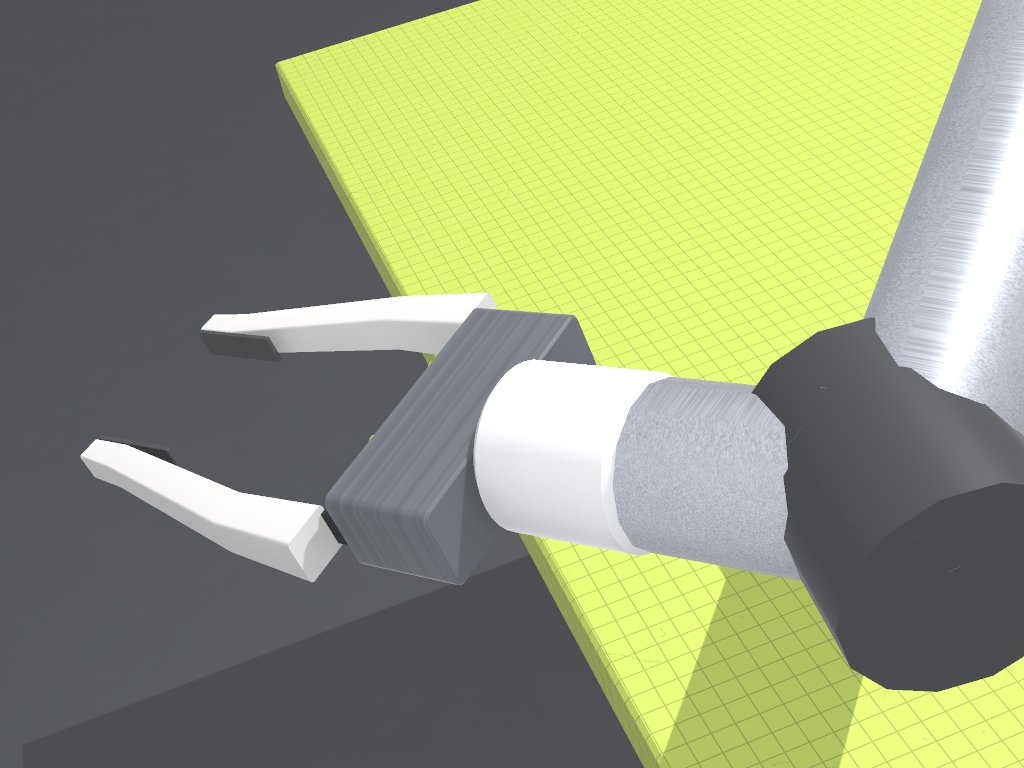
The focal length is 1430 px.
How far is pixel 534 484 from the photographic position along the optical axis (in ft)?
1.286

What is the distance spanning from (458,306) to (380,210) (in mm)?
365

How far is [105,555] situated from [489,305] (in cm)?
127.3

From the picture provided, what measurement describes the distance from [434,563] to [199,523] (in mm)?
89

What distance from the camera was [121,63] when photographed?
286.4cm

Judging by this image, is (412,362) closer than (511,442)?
No

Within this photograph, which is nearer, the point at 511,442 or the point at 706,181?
the point at 511,442

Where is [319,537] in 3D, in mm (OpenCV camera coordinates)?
(-57, 46, 425)

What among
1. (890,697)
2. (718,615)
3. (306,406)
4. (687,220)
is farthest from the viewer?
(306,406)

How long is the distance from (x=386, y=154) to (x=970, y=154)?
1.837 feet

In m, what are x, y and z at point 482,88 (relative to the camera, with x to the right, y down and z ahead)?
(-0.019, -0.195, 0.941)

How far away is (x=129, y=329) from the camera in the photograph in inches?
80.20

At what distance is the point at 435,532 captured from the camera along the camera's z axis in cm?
39.7

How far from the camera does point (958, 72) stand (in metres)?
0.401

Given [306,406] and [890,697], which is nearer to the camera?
[890,697]

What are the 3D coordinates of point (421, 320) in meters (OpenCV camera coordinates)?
(-0.031, -0.022, 0.483)

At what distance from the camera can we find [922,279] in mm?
358

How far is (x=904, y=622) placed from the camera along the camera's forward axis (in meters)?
0.328

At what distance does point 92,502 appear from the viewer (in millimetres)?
1730

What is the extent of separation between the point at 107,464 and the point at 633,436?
205mm

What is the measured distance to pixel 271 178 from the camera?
233.7 centimetres

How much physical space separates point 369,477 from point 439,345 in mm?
84

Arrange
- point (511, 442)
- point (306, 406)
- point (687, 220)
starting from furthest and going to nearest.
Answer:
point (306, 406) → point (687, 220) → point (511, 442)
